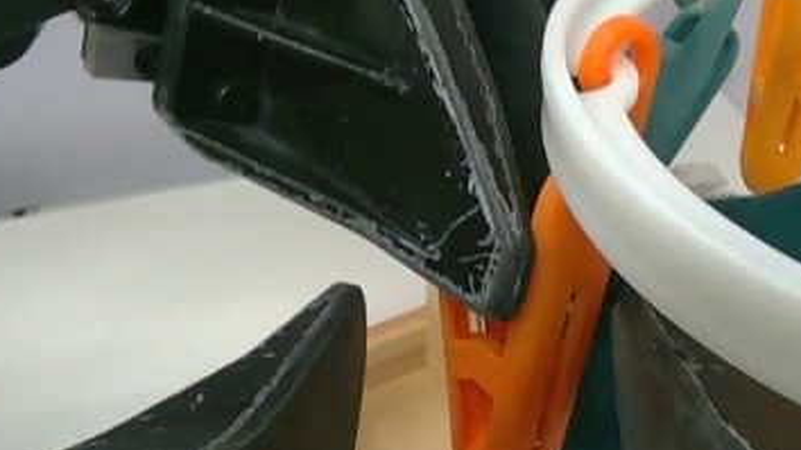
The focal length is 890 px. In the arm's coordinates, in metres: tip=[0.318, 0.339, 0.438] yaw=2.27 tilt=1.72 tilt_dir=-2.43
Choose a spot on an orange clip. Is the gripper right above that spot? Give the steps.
Orange clip: pixel (514, 374)
Going straight down, the gripper lands at: (489, 304)
Gap right in the image ≈ 0.003 m
Gap up in the image ≈ -0.023 m
Image right, in the arm's axes = (cos(yaw), sin(yaw)) = (cos(2.27), sin(2.27)) = (-0.644, 0.765)
Image up, in the arm's axes = (-sin(yaw), cos(yaw)) = (-0.765, -0.644)
Move = gap right * image right + gap up * image up = 0.003 * (-0.644, 0.765) + (-0.023) * (-0.765, -0.644) = (0.016, 0.017) m
Goal = tip + move = (0.318, 0.339) + (0.016, 0.017) = (0.334, 0.356) m
Length of the move = sqrt(0.016^2 + 0.017^2) = 0.023 m
Lined up (within 0.02 m)? 0.023 >= 0.02, so no
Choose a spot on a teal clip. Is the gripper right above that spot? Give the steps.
Teal clip: pixel (700, 41)
Going straight down, the gripper lands at: (489, 304)
Gap right in the image ≈ 0.028 m
Gap up in the image ≈ 0.018 m
Image right, in the arm's axes = (cos(yaw), sin(yaw)) = (cos(2.27), sin(2.27)) = (-0.644, 0.765)
Image up, in the arm's axes = (-sin(yaw), cos(yaw)) = (-0.765, -0.644)
Move = gap right * image right + gap up * image up = 0.028 * (-0.644, 0.765) + 0.018 * (-0.765, -0.644) = (-0.032, 0.010) m
Goal = tip + move = (0.318, 0.339) + (-0.032, 0.010) = (0.286, 0.349) m
Length of the move = sqrt((-0.032)^2 + 0.010^2) = 0.034 m
Lined up (within 0.02 m)? 0.034 >= 0.02, so no
